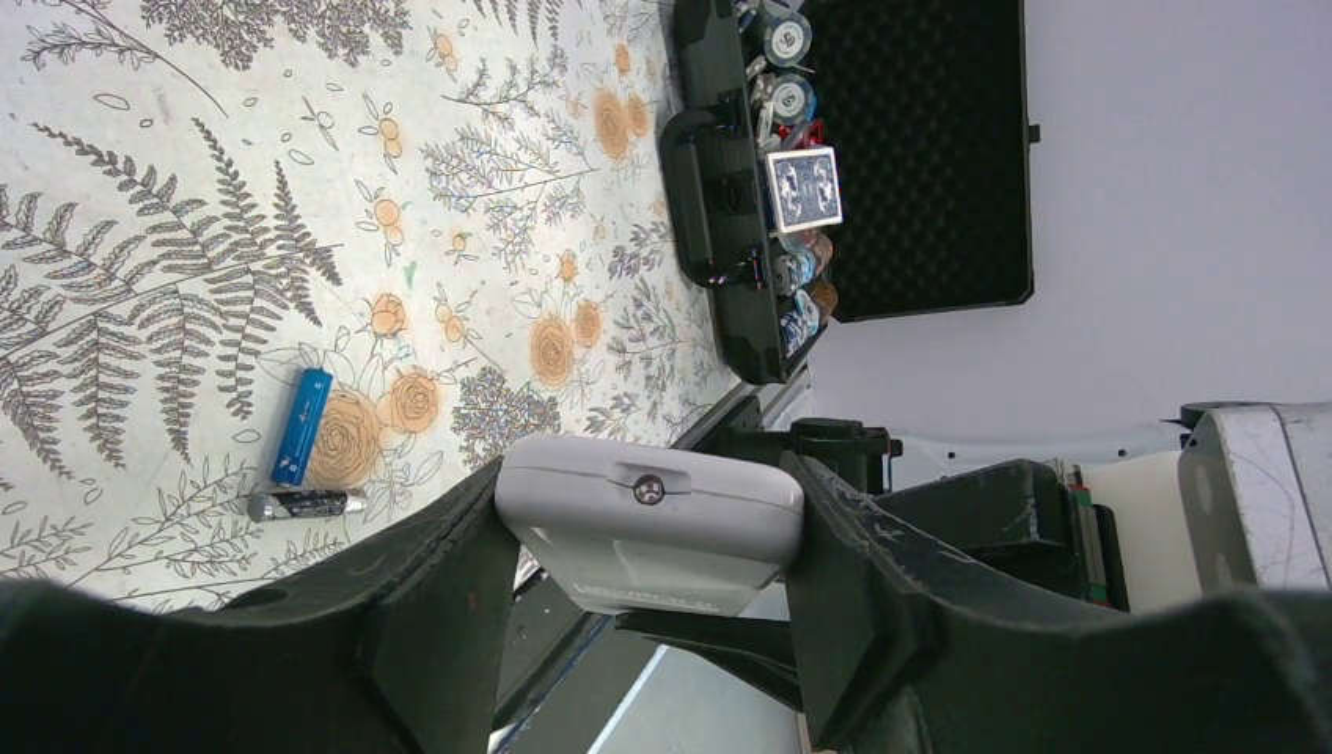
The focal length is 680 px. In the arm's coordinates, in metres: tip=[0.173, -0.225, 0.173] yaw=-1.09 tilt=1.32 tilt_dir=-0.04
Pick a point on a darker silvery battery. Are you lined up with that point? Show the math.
Darker silvery battery: pixel (292, 503)
Going straight down, the gripper lands at: (223, 467)
Gap right in the picture ~ 0.021 m
Gap up in the picture ~ -0.012 m
Picture right, in the arm's axes = (cos(yaw), sin(yaw)) = (cos(-1.09), sin(-1.09)) = (0.462, -0.887)
Picture up, in the arm's axes = (-sin(yaw), cos(yaw)) = (0.887, 0.462)
Move = gap right * picture right + gap up * picture up = 0.021 * (0.462, -0.887) + (-0.012) * (0.887, 0.462) = (-0.001, -0.024) m
New position = tip + move = (0.173, -0.225) + (-0.001, -0.024) = (0.172, -0.249) m
Distance to move = sqrt((-0.001)**2 + (-0.024)**2) = 0.024 m
Lined up (within 0.02 m)? 0.024 >= 0.02, so no
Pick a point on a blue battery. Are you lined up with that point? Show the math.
Blue battery: pixel (316, 380)
Going straight down, the gripper lands at: (223, 467)
Gap right in the picture ~ 0.026 m
Gap up in the picture ~ 0.032 m
Picture right, in the arm's axes = (cos(yaw), sin(yaw)) = (cos(-1.09), sin(-1.09)) = (0.462, -0.887)
Picture up, in the arm's axes = (-sin(yaw), cos(yaw)) = (0.887, 0.462)
Move = gap right * picture right + gap up * picture up = 0.026 * (0.462, -0.887) + 0.032 * (0.887, 0.462) = (0.040, -0.008) m
New position = tip + move = (0.173, -0.225) + (0.040, -0.008) = (0.213, -0.233) m
Distance to move = sqrt(0.040**2 + (-0.008)**2) = 0.041 m
Lined up (within 0.02 m)? 0.041 >= 0.02, so no
